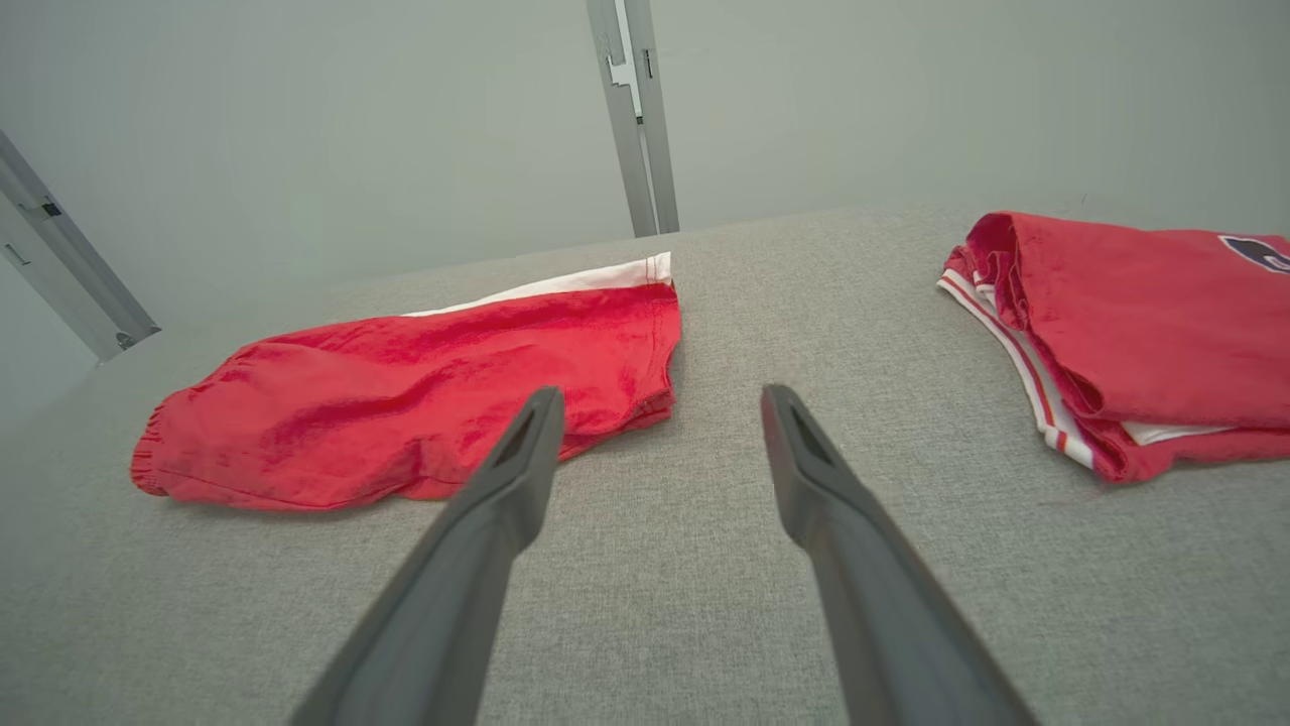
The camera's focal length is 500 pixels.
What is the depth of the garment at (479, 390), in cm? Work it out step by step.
Real size ≈ 31.3 cm
Edge pixels: (132, 465), (671, 350)
Size in pixels = √((671 − 132)² + (465 − 350)²) = 551 px
Depth = focal length × real size / size in pixels = 500 × 31.3 / 551 = 28.4 cm
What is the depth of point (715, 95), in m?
0.688
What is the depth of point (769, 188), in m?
0.756
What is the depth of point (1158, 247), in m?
0.266
